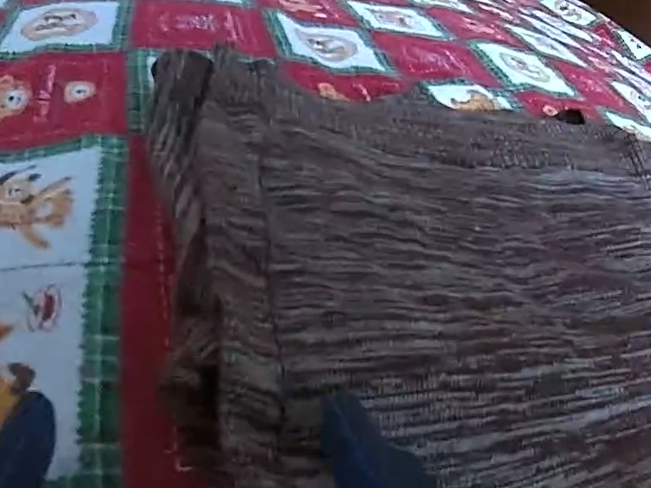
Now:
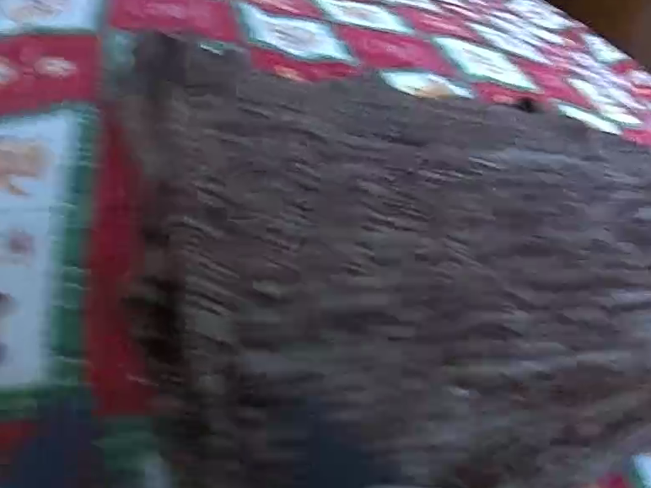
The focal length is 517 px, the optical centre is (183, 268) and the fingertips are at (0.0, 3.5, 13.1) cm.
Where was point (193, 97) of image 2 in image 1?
[233, 118]
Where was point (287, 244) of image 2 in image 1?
[333, 285]
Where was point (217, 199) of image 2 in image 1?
[259, 237]
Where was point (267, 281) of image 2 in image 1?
[314, 328]
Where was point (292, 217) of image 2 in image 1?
[338, 254]
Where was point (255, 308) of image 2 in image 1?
[302, 357]
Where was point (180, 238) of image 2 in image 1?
[220, 286]
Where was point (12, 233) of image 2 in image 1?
[36, 293]
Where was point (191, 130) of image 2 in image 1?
[231, 156]
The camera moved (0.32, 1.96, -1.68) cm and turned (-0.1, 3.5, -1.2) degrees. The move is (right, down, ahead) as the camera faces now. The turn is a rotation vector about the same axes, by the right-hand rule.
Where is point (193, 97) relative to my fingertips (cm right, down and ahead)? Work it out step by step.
In image 1: (233, 118)
Lens distortion: too large to triangulate
Depth by eye: about 22.9 cm
Right of the camera: about 0.5 cm
Down from the camera: about -7.9 cm
Offset = (right, down, depth) - fingertips = (0.5, -7.9, 22.9) - (0.0, 3.5, 13.1) = (0.5, -11.4, 9.8) cm
Between the fingers? no
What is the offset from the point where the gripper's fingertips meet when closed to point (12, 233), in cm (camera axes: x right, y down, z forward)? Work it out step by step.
In image 1: (36, 293)
Lens distortion: small
With the camera's turn undone = (36, 293) rotated by (0.1, -3.5, 1.2) degrees = (1, 289)
Disparity in y = 289 - 233 = 56 px
Pixels from centre = 289 - 268 = 21 px
Depth = (focal length * move down - pixels from centre * move ahead) / disparity = (517 * 1.96 - 21 * (-1.68)) / 56 = (1013.32 - (-35.28)) / 56 = 1048.6 / 56 = 18.7 cm
Right of the camera: about -6.5 cm
Down from the camera: about -1.3 cm
Offset = (right, down, depth) - fingertips = (-6.5, -1.3, 18.7) - (0.0, 3.5, 13.1) = (-6.5, -4.8, 5.6) cm
Between the fingers? no
